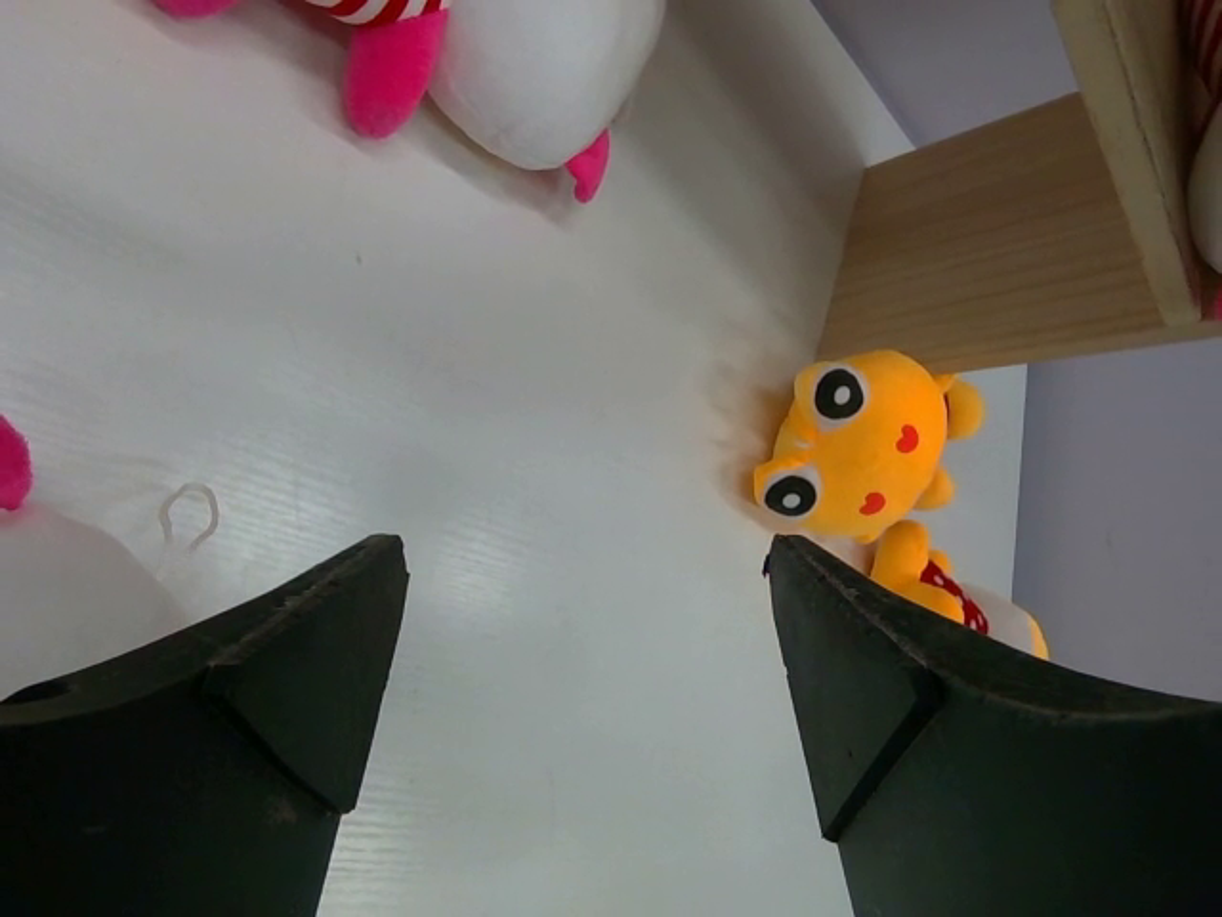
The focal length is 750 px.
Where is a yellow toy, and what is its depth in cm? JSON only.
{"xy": [867, 428], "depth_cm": 40.6}
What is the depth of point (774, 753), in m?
0.45
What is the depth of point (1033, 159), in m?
0.46
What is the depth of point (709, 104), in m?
0.45
